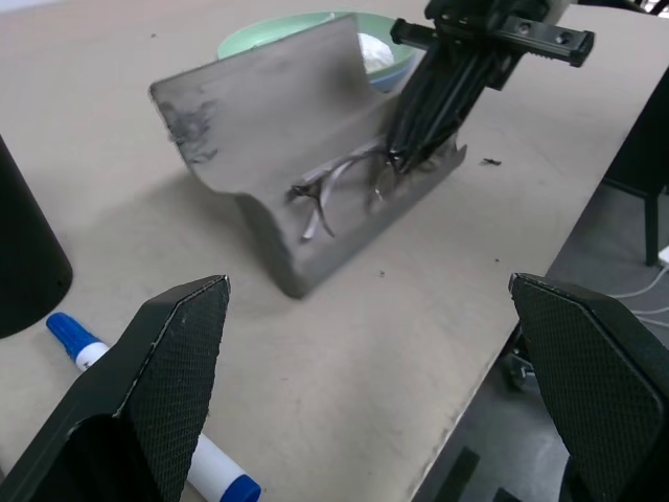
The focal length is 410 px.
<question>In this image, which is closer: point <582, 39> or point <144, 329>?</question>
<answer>Point <144, 329>, it seems.</answer>
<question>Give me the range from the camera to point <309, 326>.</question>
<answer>It's about 7.6 inches away.</answer>
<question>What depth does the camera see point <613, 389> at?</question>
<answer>About 2.6 inches.</answer>
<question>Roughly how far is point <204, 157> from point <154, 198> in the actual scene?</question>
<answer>Around 3.0 inches, point to point.</answer>
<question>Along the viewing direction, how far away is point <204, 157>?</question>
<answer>Looks like 7.7 inches.</answer>
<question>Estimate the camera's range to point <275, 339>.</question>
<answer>The depth is 7.4 inches.</answer>
